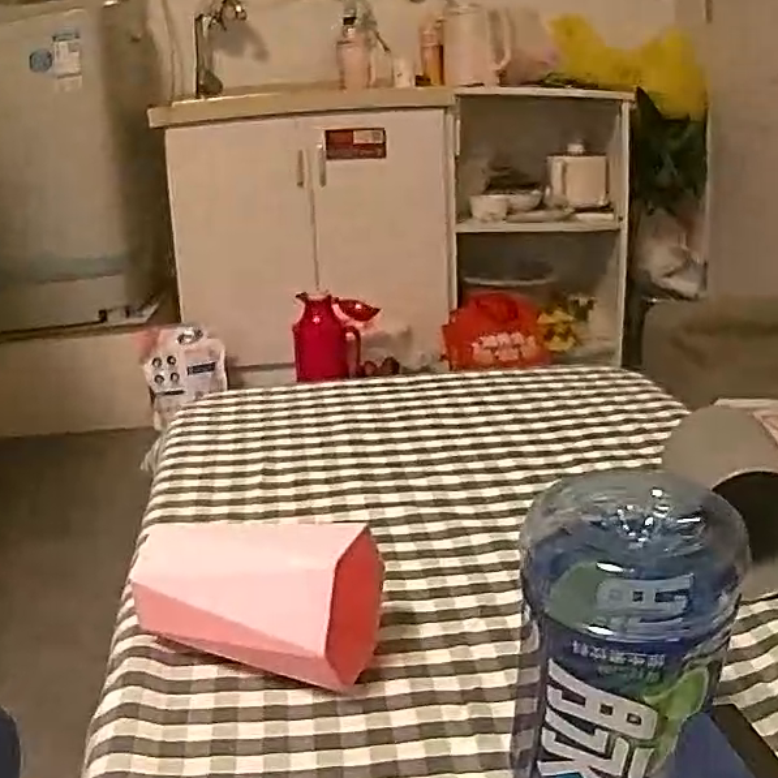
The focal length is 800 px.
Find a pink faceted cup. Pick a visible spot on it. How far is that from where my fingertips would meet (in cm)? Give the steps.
Where the fingertips would meet: pixel (341, 688), depth ≈ 13.1 cm
Pink faceted cup: pixel (265, 619), depth ≈ 31.1 cm
Forward = object depth - fingertip depth = 31.1 - 13.1 = 18.0 cm
Right of the fingertips ≈ -3.0 cm
Down from the fingertips ≈ 2.0 cm
Distance = √(forward² + right² + down²) = √(18.0² + (-3.0)² + 2.0²) = 18.4 cm
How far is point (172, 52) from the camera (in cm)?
211.2
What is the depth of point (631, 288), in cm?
226.7
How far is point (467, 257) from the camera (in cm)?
215.0
